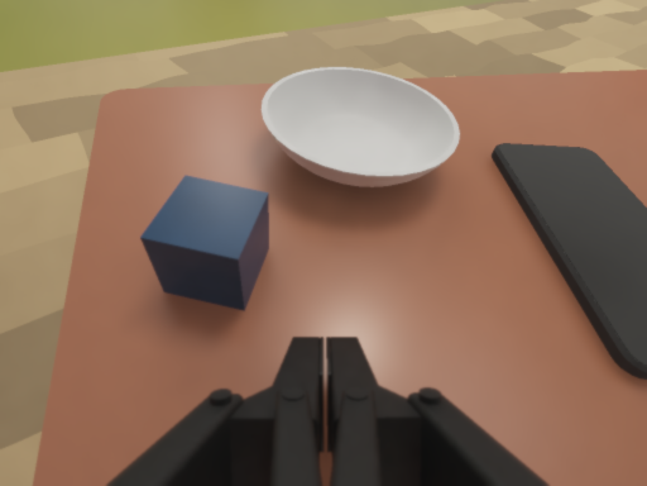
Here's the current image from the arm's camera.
<question>The bowl @ [359, 125] is how far from the camera?</question>
<answer>In this image, the depth of the bowl @ [359, 125] is roughly 233mm.</answer>
<question>Is the spot at [341, 213] nearer to the point the photo was taken from than the block @ [210, 242]? Return a boolean.</question>
<answer>false</answer>
<question>Work out how far the phone @ [588, 238] is from the camera's viewpoint.</question>
<answer>Along the camera's viewing axis, the phone @ [588, 238] is 180mm out.</answer>
<question>Which sits in front relative to the camera, the spot at [619, 256] or the spot at [201, 128]?</question>
<answer>Between the spot at [619, 256] and the spot at [201, 128], the lens is nearest to the spot at [619, 256].</answer>
<question>How far from the camera would you say the spot at [544, 308] is?</question>
<answer>The camera is separated from the spot at [544, 308] by 159mm.</answer>
